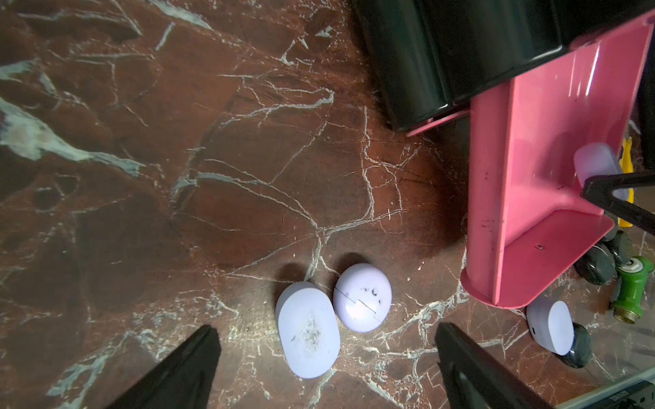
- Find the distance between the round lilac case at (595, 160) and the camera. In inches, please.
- About 7.0 in
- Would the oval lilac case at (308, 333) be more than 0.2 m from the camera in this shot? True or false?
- False
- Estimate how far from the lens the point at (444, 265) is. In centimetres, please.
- About 23.2 cm
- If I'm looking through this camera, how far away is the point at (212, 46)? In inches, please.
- About 6.4 in
